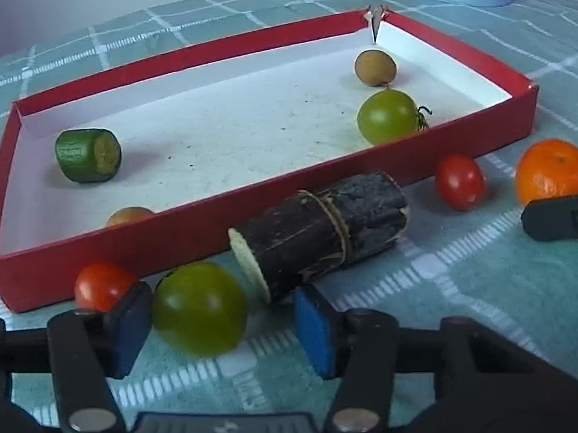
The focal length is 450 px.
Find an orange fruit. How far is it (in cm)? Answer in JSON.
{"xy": [553, 167], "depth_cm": 16.8}
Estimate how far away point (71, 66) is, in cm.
46.4
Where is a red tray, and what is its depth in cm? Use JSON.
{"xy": [225, 126], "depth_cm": 29.4}
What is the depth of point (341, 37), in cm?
37.1
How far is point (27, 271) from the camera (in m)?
0.171
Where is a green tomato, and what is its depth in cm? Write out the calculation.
Pixel: (199, 308)
Edges: (199, 262), (199, 356)
Span in pixels = 356 - 262 = 94 px
Actual span: about 3.3 cm
Depth = focal length * actual span / span in pixels = 450 * 3.3 / 94 = 15.8 cm
